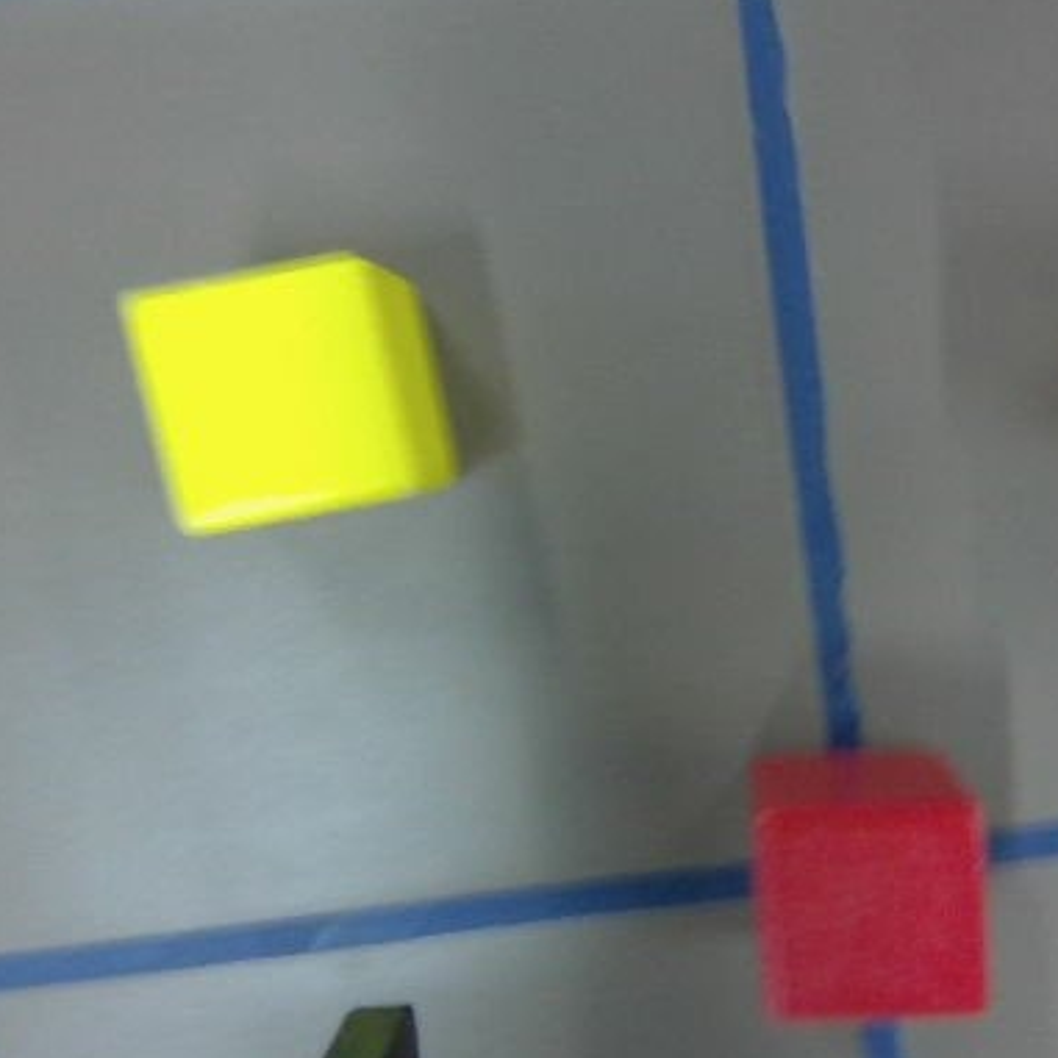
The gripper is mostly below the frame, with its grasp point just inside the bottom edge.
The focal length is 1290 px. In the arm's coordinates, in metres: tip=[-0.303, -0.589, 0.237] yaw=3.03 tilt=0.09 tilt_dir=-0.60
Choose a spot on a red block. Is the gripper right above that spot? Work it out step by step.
Red block: at (870, 837)
Going straight down, the gripper lands at: (812, 736)
Gap right in the image ≈ 0.014 m
Gap up in the image ≈ -0.014 m
Image right, in the arm's axes = (cos(yaw), sin(yaw)) = (cos(3.03), sin(3.03)) = (-0.994, 0.111)
Image up, in the arm's axes = (-sin(yaw), cos(yaw)) = (-0.111, -0.994)
Move = gap right × image right + gap up × image up = 0.014 × (-0.994, 0.111) + (-0.014) × (-0.111, -0.994) = (-0.012, 0.015) m
Target = tip + move = (-0.303, -0.589) + (-0.012, 0.015) = (-0.315, -0.574) m
Length of the move = √((-0.012)² + 0.015²) = 0.019 m
Lined up (within 0.02 m)? 0.019 < 0.02, so yes
